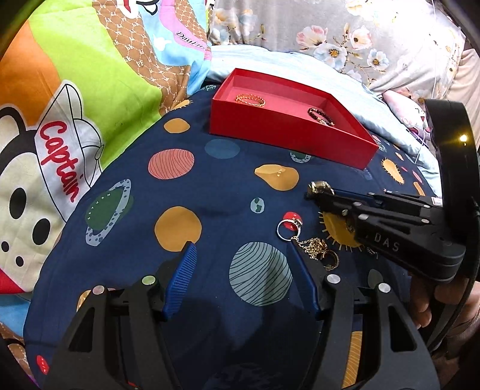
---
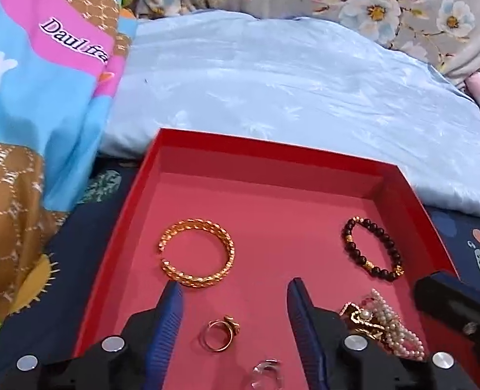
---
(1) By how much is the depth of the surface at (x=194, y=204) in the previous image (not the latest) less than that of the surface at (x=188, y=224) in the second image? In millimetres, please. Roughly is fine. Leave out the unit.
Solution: 89
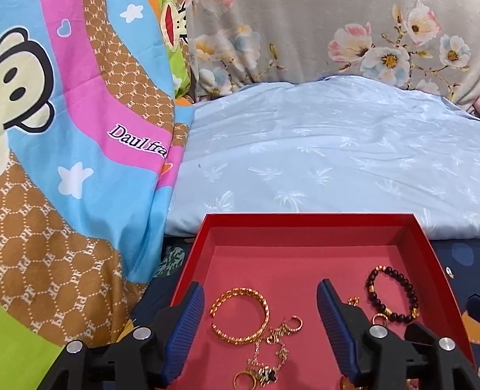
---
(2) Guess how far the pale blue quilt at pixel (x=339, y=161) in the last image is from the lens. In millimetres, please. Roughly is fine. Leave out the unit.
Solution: 379
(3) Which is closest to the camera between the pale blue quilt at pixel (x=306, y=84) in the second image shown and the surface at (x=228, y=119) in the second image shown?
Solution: surface at (x=228, y=119) in the second image shown
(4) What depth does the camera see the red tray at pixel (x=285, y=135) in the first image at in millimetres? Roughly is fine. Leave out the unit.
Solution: 218
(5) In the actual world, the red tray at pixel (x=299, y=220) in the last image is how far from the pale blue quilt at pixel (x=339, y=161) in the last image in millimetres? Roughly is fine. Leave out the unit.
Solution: 179
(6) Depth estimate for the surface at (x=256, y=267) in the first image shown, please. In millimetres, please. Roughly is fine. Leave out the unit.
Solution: 125
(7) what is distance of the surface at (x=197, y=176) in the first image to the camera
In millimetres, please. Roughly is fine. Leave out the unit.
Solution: 172
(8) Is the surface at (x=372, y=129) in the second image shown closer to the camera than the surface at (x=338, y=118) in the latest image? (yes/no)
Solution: Yes.
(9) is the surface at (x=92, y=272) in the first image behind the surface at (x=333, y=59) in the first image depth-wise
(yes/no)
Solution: No.
